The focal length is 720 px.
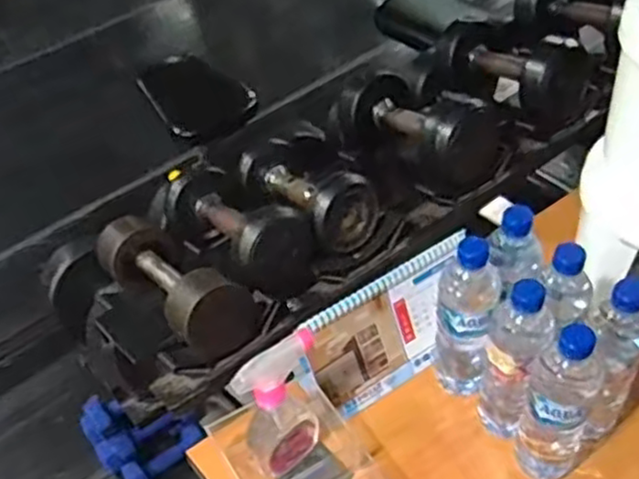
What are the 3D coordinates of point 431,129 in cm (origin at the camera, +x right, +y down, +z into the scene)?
(16.0, -15.2, 103.0)

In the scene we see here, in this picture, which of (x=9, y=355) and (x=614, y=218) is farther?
(x=9, y=355)

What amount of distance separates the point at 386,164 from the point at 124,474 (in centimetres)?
101.2

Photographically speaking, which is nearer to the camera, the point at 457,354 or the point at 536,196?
the point at 457,354

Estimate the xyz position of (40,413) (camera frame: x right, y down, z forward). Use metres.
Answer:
(-0.748, 0.474, 1.981)

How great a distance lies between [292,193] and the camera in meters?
1.037

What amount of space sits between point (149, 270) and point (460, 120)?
46.3 centimetres

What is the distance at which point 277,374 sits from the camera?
707 mm

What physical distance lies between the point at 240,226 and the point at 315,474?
322 millimetres

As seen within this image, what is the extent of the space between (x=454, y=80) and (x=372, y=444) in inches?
28.11

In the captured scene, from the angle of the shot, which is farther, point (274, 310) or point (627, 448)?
point (274, 310)

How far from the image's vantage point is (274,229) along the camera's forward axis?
34.35 inches

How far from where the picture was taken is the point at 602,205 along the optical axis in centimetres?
81.7

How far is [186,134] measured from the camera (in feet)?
6.711

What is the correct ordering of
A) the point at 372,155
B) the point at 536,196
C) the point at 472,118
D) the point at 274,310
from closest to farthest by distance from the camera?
the point at 274,310, the point at 472,118, the point at 372,155, the point at 536,196

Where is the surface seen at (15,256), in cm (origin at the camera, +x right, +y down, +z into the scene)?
(-94.4, 6.2, 236.8)

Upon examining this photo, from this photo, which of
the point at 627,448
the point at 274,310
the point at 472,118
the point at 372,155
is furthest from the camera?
the point at 372,155

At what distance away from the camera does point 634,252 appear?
80.5 centimetres

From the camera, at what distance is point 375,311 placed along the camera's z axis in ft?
2.761

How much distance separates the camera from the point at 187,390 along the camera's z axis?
862 mm

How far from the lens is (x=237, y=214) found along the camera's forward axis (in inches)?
37.93

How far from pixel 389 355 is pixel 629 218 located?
319 mm

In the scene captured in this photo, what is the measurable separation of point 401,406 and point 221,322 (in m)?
0.241
